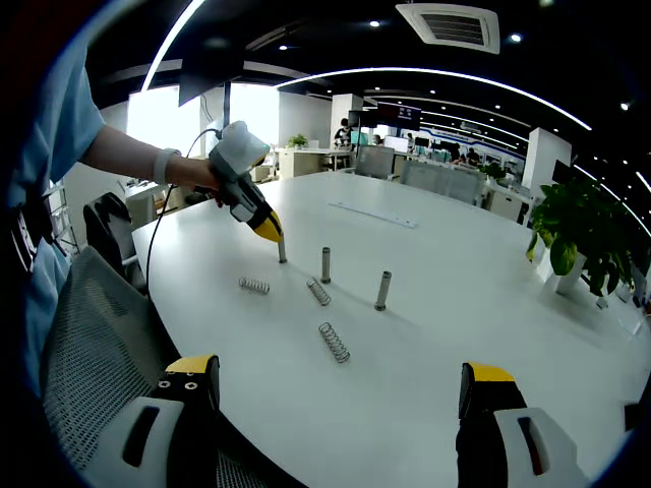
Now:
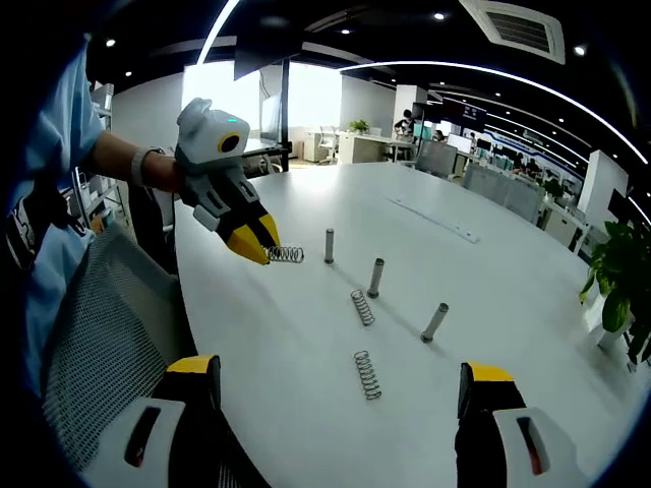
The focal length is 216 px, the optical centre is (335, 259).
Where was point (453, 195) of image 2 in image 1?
[393, 192]
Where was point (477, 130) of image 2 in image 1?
[414, 129]
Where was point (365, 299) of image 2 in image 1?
[319, 284]
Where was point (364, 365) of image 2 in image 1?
[329, 336]
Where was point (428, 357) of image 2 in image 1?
[385, 322]
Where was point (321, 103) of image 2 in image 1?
[260, 122]
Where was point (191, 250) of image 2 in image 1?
[158, 271]
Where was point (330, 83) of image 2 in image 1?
[268, 101]
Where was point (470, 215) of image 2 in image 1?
[409, 206]
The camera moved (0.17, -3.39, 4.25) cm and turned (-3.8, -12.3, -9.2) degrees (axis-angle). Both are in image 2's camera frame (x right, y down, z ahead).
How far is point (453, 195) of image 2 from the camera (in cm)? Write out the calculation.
In image 1: (393, 192)
Lens distortion: too large to triangulate
Depth ≈ 76.1 cm
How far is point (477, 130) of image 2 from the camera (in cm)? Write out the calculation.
In image 1: (414, 129)
Lens distortion: too large to triangulate
Depth ≈ 191.2 cm
